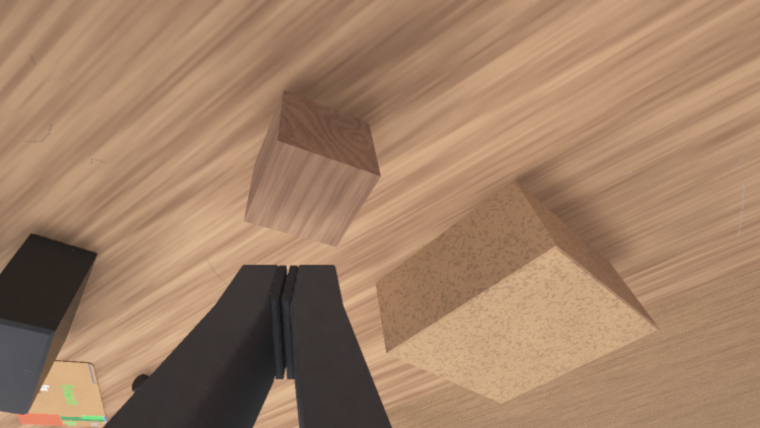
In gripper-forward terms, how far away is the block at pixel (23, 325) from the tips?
About 3.4 centimeters.
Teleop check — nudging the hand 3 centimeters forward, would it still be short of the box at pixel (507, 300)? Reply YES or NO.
YES.
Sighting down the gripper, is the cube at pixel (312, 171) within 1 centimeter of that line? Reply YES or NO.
NO.
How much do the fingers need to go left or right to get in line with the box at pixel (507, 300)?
Right by 7.6 centimeters.
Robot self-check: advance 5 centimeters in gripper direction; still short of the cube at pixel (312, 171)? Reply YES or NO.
NO.
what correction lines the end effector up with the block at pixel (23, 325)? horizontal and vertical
Left by 10.2 centimeters, down by 3.4 centimeters.
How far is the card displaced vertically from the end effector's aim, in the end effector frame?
Down by 15.0 centimeters.
